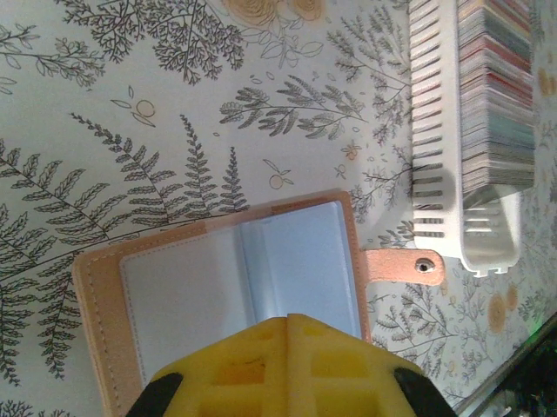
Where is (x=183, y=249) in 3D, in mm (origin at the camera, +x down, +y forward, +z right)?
(17, 140, -41)

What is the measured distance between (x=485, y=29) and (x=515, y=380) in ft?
1.119

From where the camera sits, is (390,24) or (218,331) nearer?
(218,331)

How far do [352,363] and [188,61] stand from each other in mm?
145

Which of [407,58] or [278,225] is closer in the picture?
[278,225]

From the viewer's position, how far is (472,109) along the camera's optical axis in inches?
8.60

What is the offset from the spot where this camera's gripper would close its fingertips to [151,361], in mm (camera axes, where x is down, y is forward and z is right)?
(24, 35, -51)

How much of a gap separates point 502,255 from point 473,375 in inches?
4.78

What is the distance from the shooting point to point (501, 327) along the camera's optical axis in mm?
342

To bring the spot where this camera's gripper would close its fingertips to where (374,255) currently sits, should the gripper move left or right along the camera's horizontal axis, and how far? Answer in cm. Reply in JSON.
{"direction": "right", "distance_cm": 5.8}

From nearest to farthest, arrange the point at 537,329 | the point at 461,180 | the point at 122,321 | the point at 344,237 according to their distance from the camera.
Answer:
the point at 122,321
the point at 344,237
the point at 461,180
the point at 537,329

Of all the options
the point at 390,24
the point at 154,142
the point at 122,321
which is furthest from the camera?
the point at 390,24

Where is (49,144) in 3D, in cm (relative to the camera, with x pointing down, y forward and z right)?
(-2.4, 12.3, -8.5)

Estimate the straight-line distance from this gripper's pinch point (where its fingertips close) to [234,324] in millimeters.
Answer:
67

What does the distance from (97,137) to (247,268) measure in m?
0.085

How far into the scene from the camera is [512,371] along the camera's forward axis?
350 mm

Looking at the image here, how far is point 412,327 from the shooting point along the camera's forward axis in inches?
9.87

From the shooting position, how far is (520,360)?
36.2 centimetres

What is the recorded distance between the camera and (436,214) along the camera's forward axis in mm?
234

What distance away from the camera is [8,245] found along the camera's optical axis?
115mm

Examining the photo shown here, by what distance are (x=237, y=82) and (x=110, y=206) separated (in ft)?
0.284

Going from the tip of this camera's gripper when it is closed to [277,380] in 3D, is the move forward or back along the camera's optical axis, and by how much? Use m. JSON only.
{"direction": "back", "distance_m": 0.033}

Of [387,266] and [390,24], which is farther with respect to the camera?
[390,24]

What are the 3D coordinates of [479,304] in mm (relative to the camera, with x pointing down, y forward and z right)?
(90, 316, 187)

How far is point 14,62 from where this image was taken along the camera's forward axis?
0.389 feet

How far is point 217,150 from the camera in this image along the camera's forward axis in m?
0.164

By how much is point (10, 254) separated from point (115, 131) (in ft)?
0.191
